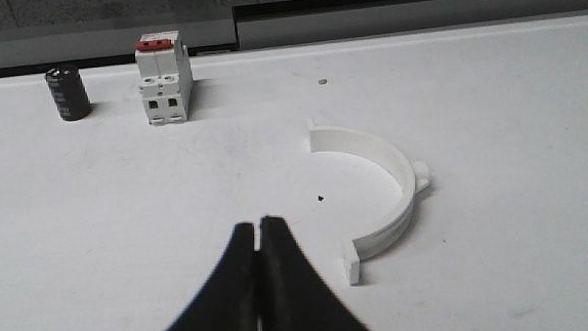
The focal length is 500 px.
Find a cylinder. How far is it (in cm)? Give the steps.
Pixel: (63, 79)
Endpoints: (59, 67), (78, 119)
Apparent size = √((78 − 59)² + (119 − 67)²) = 55 px
Real size ≈ 5.2 cm
Distance from the camera = focal length × real size ÷ apparent size = 500 × 5.2 ÷ 55 = 47.3 cm
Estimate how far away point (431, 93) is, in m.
0.46
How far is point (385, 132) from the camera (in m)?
0.42
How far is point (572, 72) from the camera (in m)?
0.46
